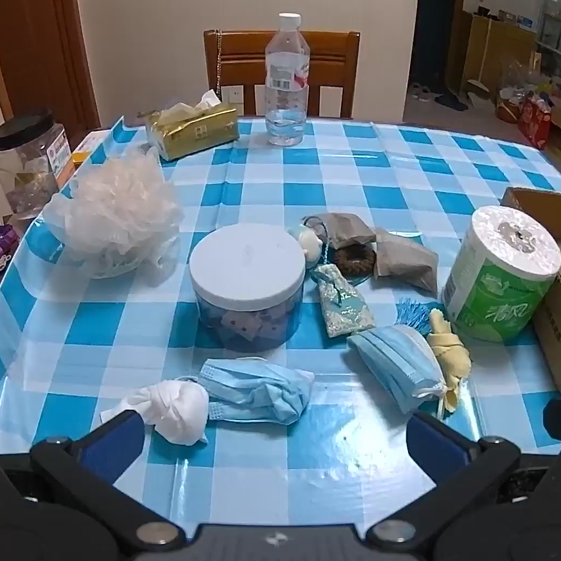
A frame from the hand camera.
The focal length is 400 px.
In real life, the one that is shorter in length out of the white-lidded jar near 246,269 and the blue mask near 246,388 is the blue mask.
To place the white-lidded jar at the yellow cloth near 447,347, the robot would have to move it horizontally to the right in the image.
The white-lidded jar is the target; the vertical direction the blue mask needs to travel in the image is up.
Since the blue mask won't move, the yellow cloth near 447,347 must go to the left in the image to meet it.
